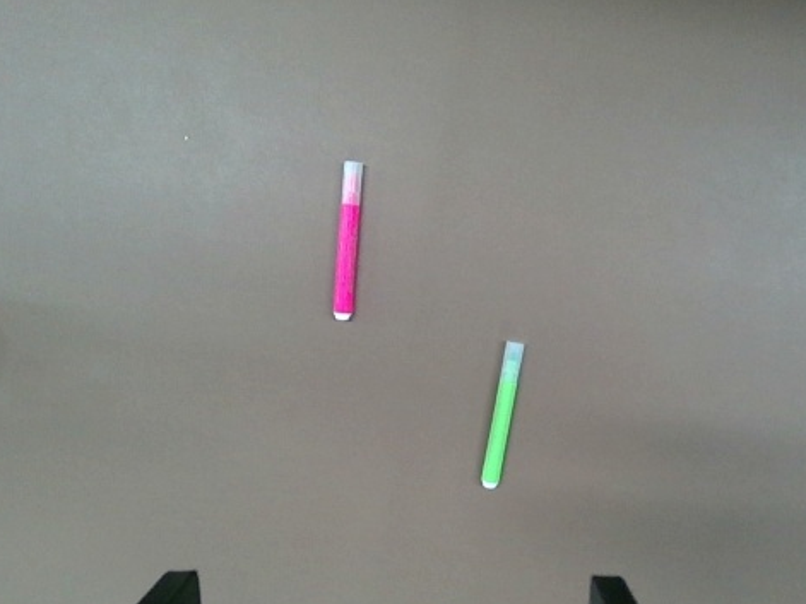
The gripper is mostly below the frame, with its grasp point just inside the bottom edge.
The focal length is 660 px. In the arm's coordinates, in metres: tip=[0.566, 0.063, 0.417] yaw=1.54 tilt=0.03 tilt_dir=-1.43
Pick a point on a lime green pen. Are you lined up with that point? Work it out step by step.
Lime green pen: pixel (512, 358)
Where the gripper would land: (445, 361)
Gap right in the image ≈ 0.059 m
Gap up in the image ≈ 0.002 m
Image right, in the arm's axes = (cos(yaw), sin(yaw)) = (cos(1.54), sin(1.54)) = (0.031, 1.000)
Image up, in the arm's axes = (-sin(yaw), cos(yaw)) = (-1.000, 0.031)
Move = gap right × image right + gap up × image up = 0.059 × (0.031, 1.000) + 0.002 × (-1.000, 0.031) = (0.000, 0.059) m
New position = tip + move = (0.566, 0.063) + (0.000, 0.059) = (0.566, 0.122) m
Length of the move = √(0.000² + 0.059²) = 0.059 m
Lined up (within 0.02 m)? 0.059 ≥ 0.02, so no
